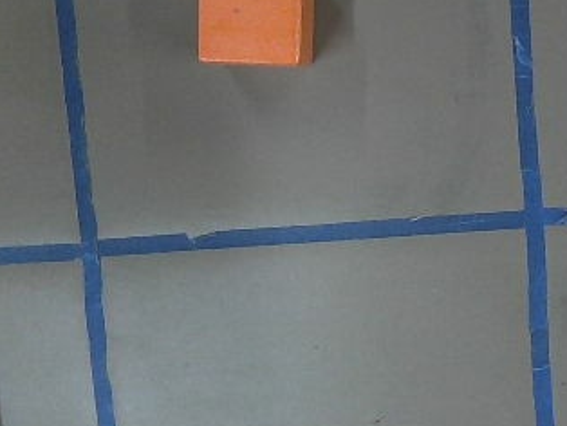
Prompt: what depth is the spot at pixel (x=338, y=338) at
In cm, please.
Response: 47.1 cm

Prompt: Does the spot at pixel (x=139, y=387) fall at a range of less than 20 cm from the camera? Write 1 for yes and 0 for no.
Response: 0

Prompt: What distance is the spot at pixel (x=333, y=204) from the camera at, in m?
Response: 0.459 m

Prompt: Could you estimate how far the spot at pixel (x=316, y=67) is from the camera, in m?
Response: 0.448 m

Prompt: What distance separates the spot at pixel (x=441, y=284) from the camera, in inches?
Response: 18.0 in

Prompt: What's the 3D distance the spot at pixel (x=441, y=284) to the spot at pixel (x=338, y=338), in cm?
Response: 6.5 cm

